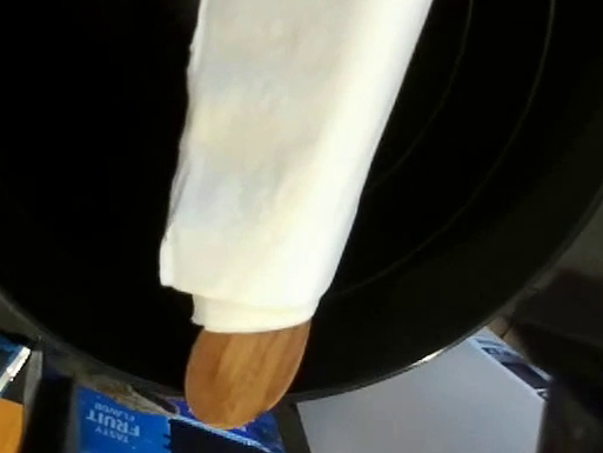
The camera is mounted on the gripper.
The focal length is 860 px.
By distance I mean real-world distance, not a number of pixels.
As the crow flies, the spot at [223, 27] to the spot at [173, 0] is 257 mm.
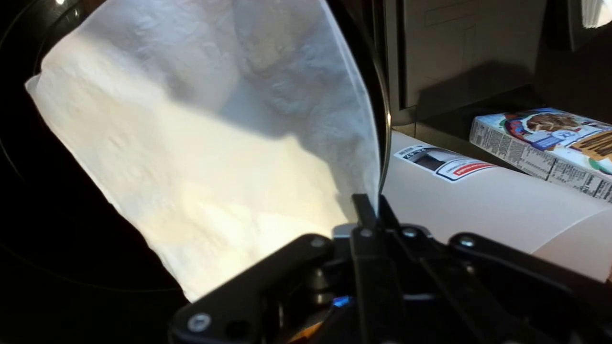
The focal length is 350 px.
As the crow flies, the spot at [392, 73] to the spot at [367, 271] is 472 mm.
